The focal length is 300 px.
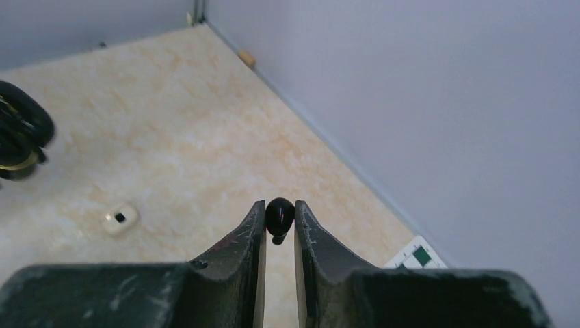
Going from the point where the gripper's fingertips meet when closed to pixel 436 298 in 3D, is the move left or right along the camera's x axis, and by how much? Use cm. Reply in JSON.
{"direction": "right", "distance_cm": 2.0}

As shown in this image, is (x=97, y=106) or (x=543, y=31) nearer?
(x=543, y=31)

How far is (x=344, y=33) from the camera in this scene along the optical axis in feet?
1.942

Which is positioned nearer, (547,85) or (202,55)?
(547,85)

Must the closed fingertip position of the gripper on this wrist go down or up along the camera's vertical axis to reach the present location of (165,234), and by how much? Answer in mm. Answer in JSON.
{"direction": "down", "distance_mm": 96}

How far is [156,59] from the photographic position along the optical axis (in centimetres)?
70.1

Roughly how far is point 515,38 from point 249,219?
0.492 metres

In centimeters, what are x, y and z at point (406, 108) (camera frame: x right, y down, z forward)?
(22.7, -11.3, 57.5)

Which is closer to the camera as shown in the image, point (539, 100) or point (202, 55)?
point (539, 100)

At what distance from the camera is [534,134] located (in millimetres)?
451

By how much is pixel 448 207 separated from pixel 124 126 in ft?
2.230

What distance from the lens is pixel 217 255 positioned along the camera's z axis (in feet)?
0.264

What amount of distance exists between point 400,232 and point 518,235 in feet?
0.703

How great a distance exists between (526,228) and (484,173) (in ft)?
0.404

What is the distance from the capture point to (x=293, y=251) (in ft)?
1.838

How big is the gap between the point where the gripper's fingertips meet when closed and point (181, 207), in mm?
437

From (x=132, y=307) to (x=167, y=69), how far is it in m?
0.758

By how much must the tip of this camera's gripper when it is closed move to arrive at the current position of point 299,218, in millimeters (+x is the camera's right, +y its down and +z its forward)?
(8, 0, -32)

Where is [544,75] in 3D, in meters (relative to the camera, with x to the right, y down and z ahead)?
(0.358, -0.128, 0.411)

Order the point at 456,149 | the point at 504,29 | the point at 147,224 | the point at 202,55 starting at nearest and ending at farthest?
the point at 504,29 → the point at 147,224 → the point at 456,149 → the point at 202,55

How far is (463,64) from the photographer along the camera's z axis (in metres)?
0.474

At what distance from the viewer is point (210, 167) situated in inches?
23.55

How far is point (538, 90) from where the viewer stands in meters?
0.422

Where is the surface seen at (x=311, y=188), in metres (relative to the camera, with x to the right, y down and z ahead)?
(0.047, 0.049, 0.650)

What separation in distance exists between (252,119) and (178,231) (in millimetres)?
310

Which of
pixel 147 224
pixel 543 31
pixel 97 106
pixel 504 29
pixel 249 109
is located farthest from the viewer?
pixel 249 109

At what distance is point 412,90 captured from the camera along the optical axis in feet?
1.810
